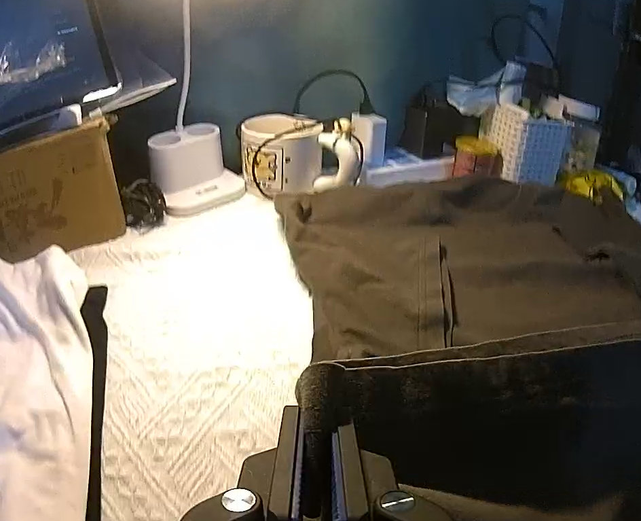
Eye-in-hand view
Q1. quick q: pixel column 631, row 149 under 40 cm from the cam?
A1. no

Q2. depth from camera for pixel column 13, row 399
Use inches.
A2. approximately 8.1 in

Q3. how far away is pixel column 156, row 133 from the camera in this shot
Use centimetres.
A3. approximately 46.2 cm

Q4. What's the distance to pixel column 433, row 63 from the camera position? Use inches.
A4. approximately 19.4 in

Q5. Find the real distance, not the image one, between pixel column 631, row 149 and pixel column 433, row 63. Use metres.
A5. approximately 0.501 m

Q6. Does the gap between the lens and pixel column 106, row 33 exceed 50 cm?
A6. no

